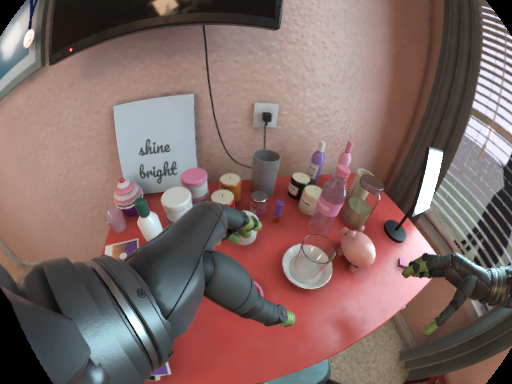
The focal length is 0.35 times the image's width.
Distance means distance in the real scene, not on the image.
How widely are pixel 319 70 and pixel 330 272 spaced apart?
0.608 metres

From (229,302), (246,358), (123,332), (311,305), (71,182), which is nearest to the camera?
(123,332)

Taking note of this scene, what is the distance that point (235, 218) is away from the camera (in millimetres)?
162

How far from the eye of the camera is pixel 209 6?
0.215 metres

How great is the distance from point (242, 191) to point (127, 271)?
21.05 inches

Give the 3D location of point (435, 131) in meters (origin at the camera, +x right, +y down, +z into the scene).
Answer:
(0.846, -0.285, 0.513)

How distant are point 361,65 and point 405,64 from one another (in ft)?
1.086

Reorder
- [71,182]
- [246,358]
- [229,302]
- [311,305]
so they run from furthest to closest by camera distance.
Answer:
[71,182] → [311,305] → [246,358] → [229,302]

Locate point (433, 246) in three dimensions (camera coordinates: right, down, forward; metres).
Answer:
(0.986, 0.303, 0.621)

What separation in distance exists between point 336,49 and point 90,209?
1183mm

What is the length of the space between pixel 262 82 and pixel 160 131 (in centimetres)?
34.1

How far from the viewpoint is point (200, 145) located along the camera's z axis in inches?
22.34

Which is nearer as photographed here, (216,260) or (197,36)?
(216,260)

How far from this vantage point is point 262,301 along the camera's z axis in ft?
0.356

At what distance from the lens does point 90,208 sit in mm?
570

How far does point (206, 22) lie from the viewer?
0.791ft

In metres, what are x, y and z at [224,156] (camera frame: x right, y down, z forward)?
(-0.110, -0.124, 0.618)

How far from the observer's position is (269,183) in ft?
1.762

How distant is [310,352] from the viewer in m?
0.232

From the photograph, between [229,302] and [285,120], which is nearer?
[229,302]

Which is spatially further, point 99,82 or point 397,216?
point 397,216

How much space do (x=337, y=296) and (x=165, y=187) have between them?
1.888 ft

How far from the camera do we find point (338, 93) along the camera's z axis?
55.5 centimetres
